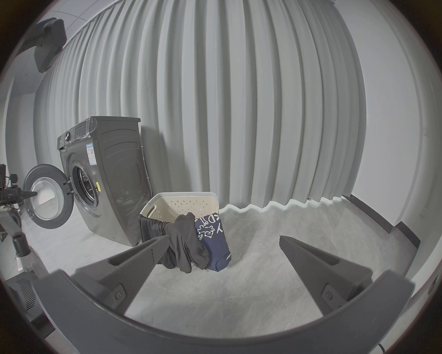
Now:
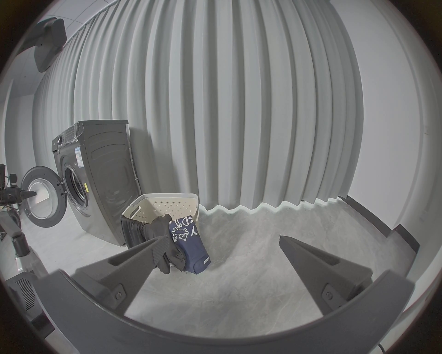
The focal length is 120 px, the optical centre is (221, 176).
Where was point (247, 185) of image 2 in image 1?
[258, 184]
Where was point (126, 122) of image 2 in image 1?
[139, 119]
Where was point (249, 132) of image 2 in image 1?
[261, 132]
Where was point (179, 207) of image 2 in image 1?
[196, 206]
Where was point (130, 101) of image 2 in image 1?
[141, 99]
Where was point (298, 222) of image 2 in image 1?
[306, 219]
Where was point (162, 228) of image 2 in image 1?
[187, 227]
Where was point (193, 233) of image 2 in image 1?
[219, 230]
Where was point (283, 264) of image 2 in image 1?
hidden
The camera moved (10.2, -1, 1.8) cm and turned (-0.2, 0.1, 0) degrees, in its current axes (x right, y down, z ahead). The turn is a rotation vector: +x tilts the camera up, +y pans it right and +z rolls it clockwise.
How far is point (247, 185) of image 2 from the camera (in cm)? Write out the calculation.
Same point in image 1: (258, 184)
Lens distortion: small
Without the rotation = (258, 184) rotated by (0.2, -0.1, 0) degrees = (258, 184)
Parallax in x = 258 - 247 = 11 px
Pixels from centre = 258 - 221 = 37 px
Depth = (focal length * move right - pixels from centre * move ahead) / parallax = (120 * 10.2 - 37 * 1.8) / 11 = (1224 - 66.6) / 11 = 1157.4 / 11 = 105.2 cm
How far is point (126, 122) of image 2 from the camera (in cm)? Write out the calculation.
Same point in image 1: (139, 119)
Lens distortion: too large to triangulate
Estimated depth: about 69.8 cm
